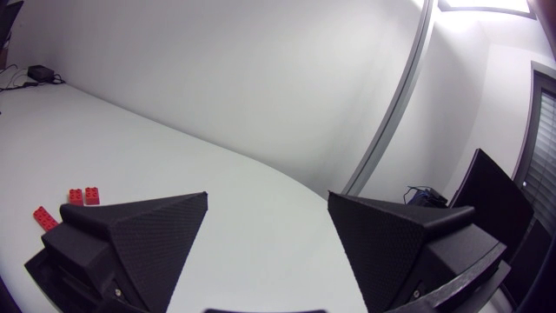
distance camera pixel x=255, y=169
76.8 cm
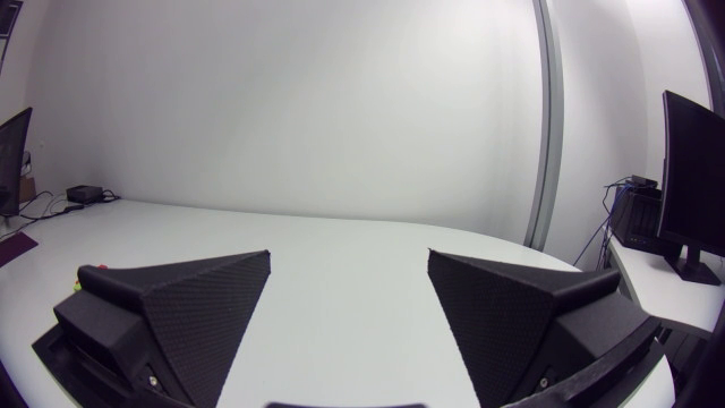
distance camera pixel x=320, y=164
76.5 cm
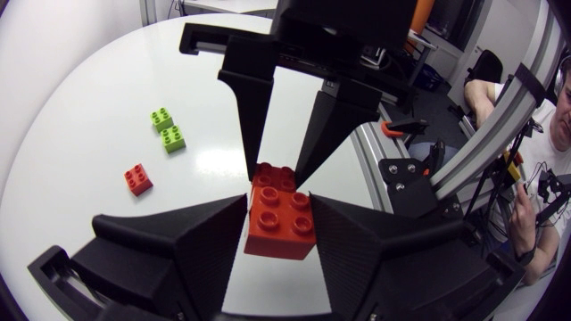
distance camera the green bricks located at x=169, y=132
27.3 cm
